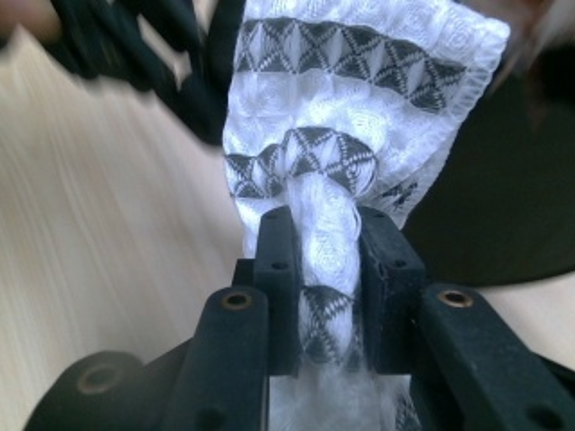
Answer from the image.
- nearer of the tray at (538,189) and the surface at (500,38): surface at (500,38)
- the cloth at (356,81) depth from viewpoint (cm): 9.6
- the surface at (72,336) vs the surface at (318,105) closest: surface at (318,105)
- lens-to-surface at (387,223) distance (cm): 9.0
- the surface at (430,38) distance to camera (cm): 8.6
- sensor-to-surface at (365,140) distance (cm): 9.5
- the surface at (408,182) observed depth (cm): 10.1
